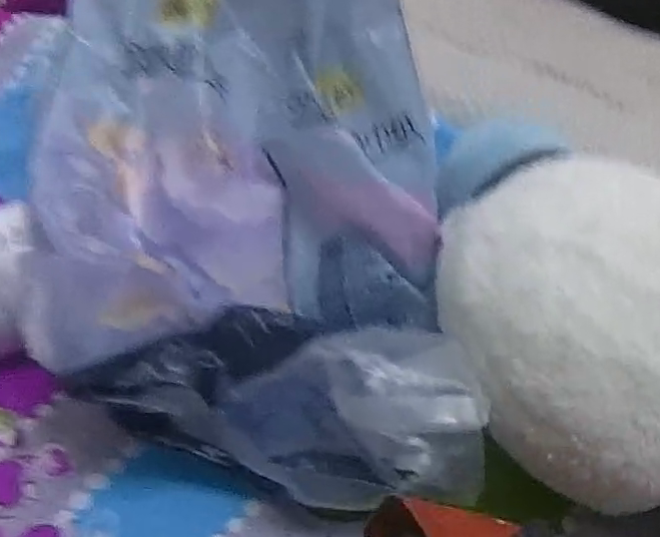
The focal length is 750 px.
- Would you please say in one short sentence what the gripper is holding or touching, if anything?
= No gripper can be clearly made out in this photo, so I can't see it holding or touching anything.
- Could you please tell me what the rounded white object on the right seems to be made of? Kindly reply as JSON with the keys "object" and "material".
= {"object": "rounded white object", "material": "soft, fuzzy plush fabric"}
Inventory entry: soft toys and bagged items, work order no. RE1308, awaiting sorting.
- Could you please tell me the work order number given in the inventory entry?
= Work order no. RE1308
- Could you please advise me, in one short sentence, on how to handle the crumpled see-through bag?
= Please pinch a loose fold of it gently and lift slowly, so that the thin film doesn't tear.
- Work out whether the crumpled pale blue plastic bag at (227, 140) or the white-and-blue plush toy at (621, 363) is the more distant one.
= crumpled pale blue plastic bag
